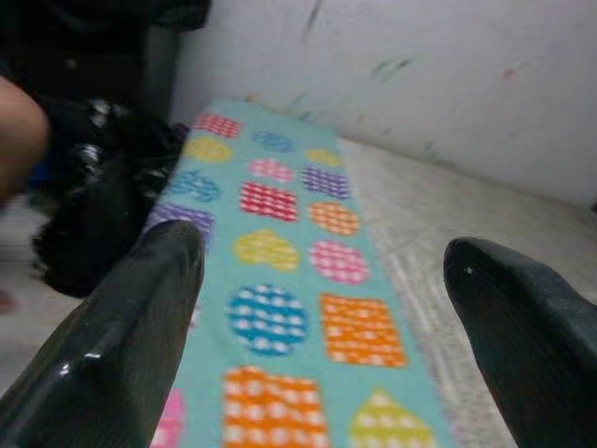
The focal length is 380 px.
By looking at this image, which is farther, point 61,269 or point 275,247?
point 61,269

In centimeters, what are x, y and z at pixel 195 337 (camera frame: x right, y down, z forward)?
(-14.6, 15.7, 51.6)

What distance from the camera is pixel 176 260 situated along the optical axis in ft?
0.259

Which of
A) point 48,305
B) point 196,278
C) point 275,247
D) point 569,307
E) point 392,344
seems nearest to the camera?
point 569,307

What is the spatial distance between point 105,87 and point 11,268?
53.2 centimetres

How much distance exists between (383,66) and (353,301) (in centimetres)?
94.7

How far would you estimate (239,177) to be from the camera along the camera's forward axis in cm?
89.6

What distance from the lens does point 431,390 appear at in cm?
56.9

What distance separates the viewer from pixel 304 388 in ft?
1.652

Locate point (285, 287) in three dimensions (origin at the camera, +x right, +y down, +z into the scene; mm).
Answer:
(-28, 111, 652)

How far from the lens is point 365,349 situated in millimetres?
591

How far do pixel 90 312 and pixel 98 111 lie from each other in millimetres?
1085

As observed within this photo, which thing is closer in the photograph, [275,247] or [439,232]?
[275,247]

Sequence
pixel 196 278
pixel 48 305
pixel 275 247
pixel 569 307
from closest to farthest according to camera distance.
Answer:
pixel 569 307
pixel 196 278
pixel 275 247
pixel 48 305

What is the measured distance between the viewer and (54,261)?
94.2 cm

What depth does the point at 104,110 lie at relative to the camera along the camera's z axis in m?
0.977

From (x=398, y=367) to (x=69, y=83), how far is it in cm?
98.5

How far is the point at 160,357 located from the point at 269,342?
49.7 centimetres

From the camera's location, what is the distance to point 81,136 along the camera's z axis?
1.036 metres

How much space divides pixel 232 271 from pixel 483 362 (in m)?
0.582

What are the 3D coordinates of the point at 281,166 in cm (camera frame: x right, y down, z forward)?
(-5.7, -15.1, 101.6)

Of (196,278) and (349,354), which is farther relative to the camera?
(349,354)

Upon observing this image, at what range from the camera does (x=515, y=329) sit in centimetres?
7.1
